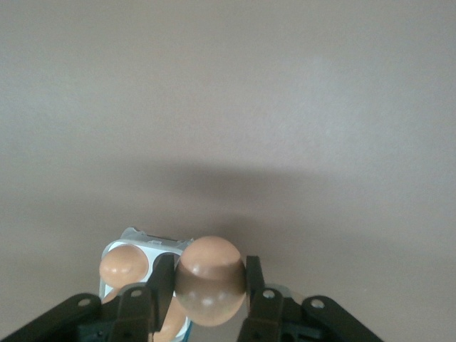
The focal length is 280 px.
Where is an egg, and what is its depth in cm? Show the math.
Position in the image: (209, 280)
Edge pixels: (210, 236), (210, 326)
Size in pixels = 326 - 236 = 90 px
Physical size ~ 4.7 cm
Distance = focal length * physical size / size in pixels = 280 * 4.7 / 90 = 14.6 cm
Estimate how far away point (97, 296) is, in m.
0.11
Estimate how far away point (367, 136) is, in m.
0.27
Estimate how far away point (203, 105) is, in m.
0.30
